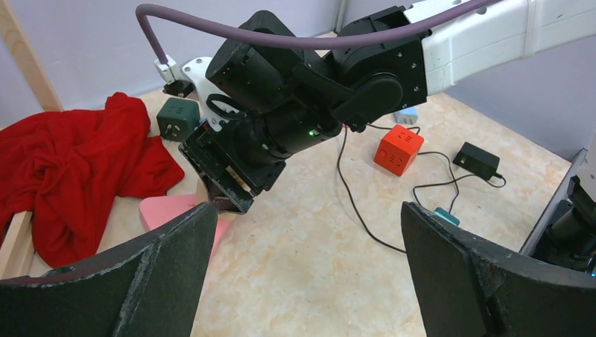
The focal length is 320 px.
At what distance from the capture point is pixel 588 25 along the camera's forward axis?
22.5cm

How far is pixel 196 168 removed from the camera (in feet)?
1.114

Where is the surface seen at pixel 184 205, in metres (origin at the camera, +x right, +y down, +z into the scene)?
(-0.156, 0.050, 0.449)

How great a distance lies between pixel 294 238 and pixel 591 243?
1.429 ft

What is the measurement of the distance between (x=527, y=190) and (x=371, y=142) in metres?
0.307

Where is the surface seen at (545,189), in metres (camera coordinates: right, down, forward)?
(0.475, 0.040, 0.598)

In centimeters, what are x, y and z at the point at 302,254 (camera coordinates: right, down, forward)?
(0.7, 12.3, 46.2)

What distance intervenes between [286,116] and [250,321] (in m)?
0.262

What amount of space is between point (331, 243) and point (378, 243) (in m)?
0.073

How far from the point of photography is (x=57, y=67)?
0.575 meters

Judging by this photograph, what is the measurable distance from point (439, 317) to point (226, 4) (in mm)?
778

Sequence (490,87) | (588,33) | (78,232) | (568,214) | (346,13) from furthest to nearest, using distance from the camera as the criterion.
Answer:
(346,13)
(490,87)
(568,214)
(78,232)
(588,33)

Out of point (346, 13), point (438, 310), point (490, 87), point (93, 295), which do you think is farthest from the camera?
point (346, 13)

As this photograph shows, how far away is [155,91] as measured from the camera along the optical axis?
0.686 metres

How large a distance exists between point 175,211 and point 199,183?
73 millimetres

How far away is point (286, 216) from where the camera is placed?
50.4 centimetres

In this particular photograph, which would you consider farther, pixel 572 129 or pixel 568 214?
pixel 572 129

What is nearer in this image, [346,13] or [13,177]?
[13,177]

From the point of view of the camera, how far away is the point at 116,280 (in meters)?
0.073

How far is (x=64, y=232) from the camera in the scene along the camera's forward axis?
0.421m

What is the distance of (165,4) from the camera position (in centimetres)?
63.7

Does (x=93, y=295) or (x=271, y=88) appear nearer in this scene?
(x=93, y=295)

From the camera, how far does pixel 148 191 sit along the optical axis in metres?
0.491
